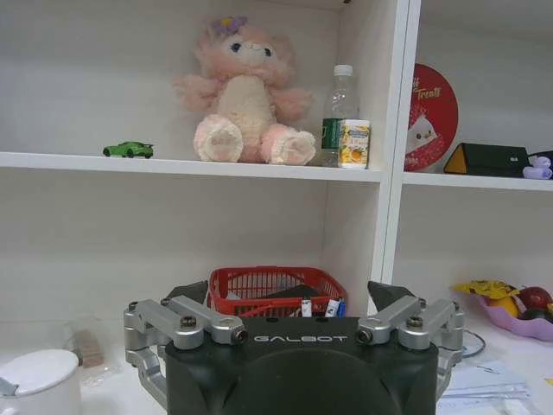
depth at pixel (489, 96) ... 79.5 centimeters.
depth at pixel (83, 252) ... 68.4 centimeters.
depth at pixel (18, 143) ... 63.3 centimeters.
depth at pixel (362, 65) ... 59.6 centimeters.
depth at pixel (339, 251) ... 67.9 centimeters.
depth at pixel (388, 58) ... 50.9 centimeters.
